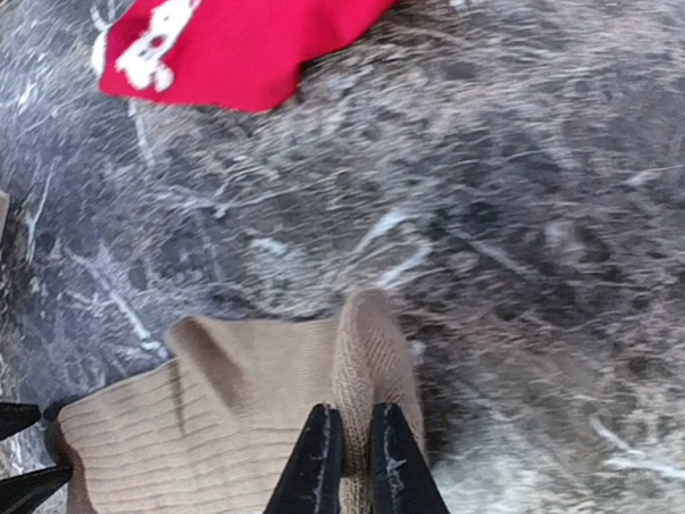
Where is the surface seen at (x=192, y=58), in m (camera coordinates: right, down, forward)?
(-0.076, -0.100, 0.207)

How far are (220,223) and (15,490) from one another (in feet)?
0.623

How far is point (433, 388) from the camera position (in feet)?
0.519

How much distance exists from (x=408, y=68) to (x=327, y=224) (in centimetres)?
7.2

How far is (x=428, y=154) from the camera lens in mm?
166

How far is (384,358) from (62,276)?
8.91 inches

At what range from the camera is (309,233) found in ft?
0.598

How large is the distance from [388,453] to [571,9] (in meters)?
0.175

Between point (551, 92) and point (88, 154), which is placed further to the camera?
point (88, 154)

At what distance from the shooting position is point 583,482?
134mm

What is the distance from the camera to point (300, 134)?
18.7 centimetres

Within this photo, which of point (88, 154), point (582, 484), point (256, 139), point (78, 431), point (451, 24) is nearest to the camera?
point (582, 484)

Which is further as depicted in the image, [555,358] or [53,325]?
[53,325]

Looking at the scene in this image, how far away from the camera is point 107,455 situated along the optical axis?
21.2cm

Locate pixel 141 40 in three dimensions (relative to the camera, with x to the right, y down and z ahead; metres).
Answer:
(-0.114, -0.121, 0.219)

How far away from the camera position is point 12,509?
0.575 ft

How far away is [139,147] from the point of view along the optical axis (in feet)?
0.741

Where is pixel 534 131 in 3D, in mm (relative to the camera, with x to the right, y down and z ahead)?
(70, -45, 151)

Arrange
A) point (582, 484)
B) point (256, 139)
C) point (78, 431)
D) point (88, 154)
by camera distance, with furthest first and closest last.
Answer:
point (88, 154) → point (78, 431) → point (256, 139) → point (582, 484)

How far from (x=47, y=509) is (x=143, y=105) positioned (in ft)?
0.947

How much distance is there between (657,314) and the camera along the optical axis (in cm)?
13.0

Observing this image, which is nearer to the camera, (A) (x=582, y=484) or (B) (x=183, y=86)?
(A) (x=582, y=484)

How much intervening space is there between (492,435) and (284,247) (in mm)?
110
